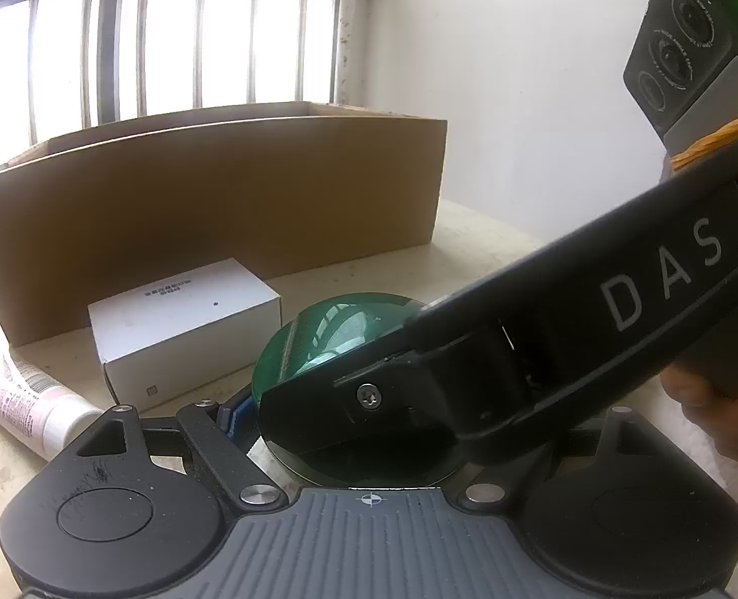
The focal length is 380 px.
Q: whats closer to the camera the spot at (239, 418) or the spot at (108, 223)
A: spot at (239, 418)
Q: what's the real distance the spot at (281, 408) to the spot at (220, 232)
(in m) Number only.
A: 0.177
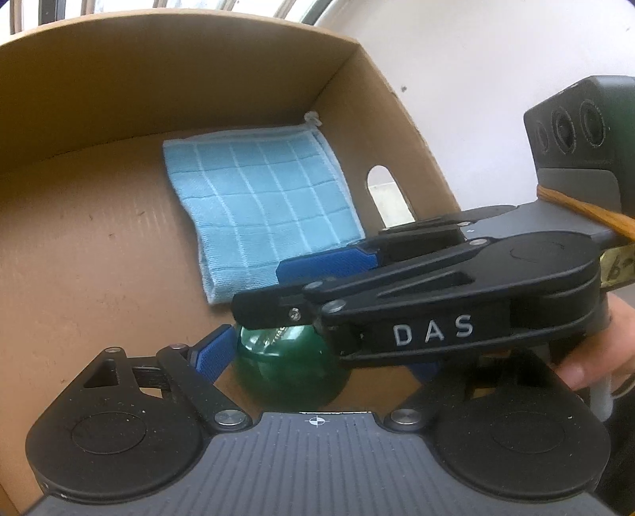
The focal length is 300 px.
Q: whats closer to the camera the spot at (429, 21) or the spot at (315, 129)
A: spot at (315, 129)
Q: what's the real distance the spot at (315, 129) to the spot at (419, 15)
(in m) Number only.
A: 0.481
